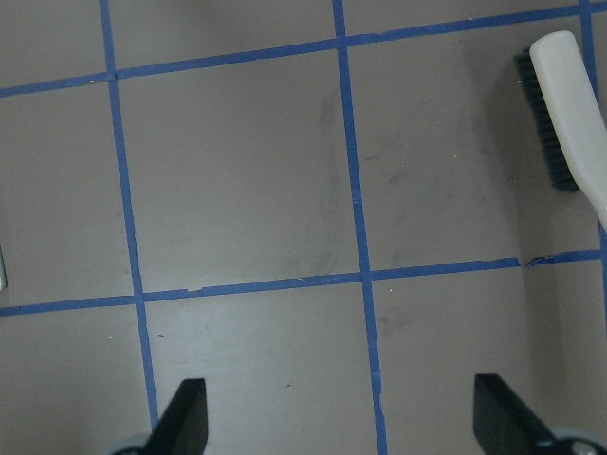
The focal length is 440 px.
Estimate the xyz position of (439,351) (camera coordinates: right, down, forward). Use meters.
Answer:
(0.135, 0.131, 0.452)

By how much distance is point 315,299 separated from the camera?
0.460 metres

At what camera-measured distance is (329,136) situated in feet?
1.468

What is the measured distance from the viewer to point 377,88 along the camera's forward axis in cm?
44.1

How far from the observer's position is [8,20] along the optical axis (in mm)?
465

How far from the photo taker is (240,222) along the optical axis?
1.511 feet

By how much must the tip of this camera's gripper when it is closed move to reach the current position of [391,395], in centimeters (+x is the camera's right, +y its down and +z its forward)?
(7.5, 12.0, 30.0)

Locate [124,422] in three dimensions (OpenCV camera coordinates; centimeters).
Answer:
(-20.5, 22.0, 48.5)

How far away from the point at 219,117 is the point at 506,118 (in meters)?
0.289

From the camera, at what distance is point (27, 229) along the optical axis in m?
0.479

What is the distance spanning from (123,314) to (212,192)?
6.55 inches

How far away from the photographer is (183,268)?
469 millimetres

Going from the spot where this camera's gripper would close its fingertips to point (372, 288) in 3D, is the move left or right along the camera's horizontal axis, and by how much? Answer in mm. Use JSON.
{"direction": "right", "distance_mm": 54}

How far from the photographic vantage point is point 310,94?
0.446 metres

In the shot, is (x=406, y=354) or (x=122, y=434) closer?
(x=406, y=354)

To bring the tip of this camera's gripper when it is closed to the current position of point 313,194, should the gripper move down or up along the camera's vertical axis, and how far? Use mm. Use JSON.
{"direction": "up", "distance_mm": 91}

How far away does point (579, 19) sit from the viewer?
422 millimetres

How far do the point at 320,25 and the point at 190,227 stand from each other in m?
0.248

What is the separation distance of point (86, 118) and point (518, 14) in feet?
1.483

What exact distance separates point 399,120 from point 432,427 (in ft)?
1.051

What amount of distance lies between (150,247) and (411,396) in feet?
1.042

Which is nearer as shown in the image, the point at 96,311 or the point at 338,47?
the point at 338,47

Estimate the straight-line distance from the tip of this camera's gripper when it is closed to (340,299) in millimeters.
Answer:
299

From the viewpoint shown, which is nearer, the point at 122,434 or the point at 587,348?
the point at 587,348

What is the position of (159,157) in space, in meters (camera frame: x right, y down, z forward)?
(-0.158, -0.070, 0.462)
